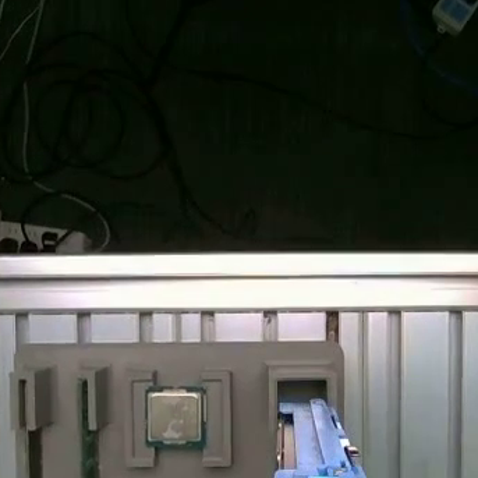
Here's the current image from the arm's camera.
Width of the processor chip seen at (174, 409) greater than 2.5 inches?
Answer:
No
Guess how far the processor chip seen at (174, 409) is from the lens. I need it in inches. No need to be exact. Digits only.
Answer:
13
